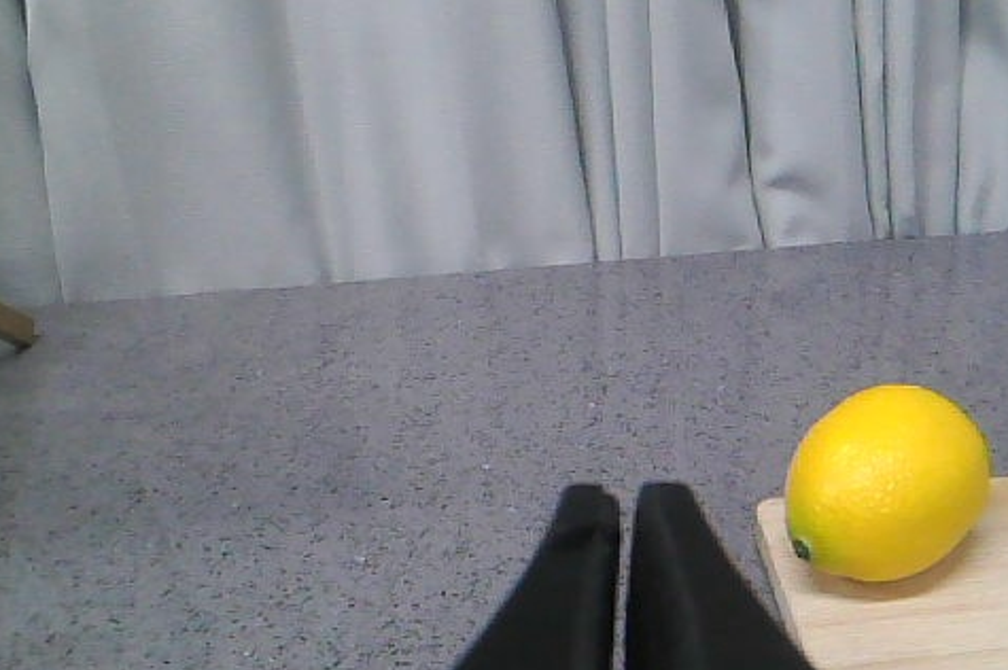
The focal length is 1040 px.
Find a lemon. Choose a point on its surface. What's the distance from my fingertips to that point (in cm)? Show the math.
Where the fingertips would meet: pixel (623, 557), depth ≈ 11.6 cm
Lemon: pixel (888, 482), depth ≈ 37.7 cm
Ahead = object depth - fingertip depth = 37.7 - 11.6 = 26.1 cm
Right of the fingertips ≈ 9.4 cm
Down from the fingertips ≈ 4.7 cm
Total distance = √(ahead² + right² + down²) = √(26.1² + 9.4² + 4.7²) = 28.1 cm
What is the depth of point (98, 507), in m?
0.51
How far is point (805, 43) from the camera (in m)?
0.70
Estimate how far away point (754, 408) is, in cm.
56.0
